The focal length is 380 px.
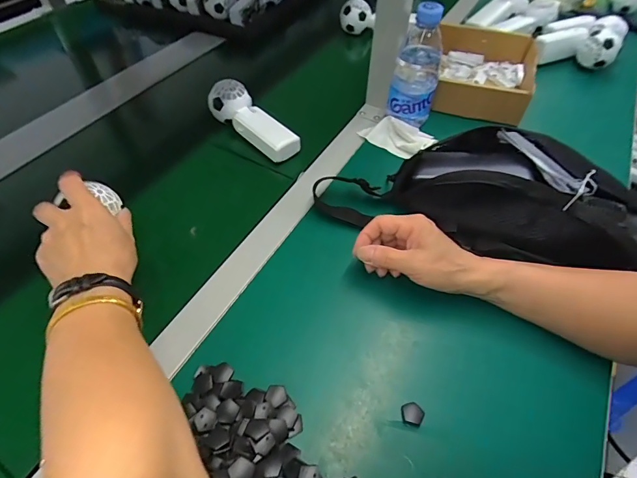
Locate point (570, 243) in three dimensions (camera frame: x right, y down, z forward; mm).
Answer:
(269, 5, 400)

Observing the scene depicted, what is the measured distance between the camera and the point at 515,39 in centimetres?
71.2

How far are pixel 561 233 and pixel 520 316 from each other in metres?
0.105

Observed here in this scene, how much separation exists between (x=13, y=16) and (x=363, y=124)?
2.965ft

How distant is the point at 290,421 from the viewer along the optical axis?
12.42 inches

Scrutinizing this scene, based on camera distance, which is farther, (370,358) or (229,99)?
(229,99)

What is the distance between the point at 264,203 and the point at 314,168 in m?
0.089

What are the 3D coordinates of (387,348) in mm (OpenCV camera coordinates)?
(66, 104, 360)

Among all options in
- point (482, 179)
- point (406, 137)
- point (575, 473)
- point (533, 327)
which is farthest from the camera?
point (406, 137)

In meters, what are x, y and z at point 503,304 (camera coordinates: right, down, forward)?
(0.180, 0.064, 0.366)

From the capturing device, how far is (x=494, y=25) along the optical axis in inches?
30.93

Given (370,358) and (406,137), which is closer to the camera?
(370,358)

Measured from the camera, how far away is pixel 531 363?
0.357 metres

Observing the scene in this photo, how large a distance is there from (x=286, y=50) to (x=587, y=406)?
876 millimetres

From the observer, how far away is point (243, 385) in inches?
13.24

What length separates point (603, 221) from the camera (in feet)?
1.259

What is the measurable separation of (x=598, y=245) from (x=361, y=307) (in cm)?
25.7

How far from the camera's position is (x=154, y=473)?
0.542 ft

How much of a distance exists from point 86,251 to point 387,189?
0.342 meters

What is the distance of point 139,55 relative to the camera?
0.976m

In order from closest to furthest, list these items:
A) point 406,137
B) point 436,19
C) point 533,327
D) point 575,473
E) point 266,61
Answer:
point 575,473 < point 533,327 < point 436,19 < point 406,137 < point 266,61

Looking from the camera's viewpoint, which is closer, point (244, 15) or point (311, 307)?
point (311, 307)

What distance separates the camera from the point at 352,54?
32.43 inches
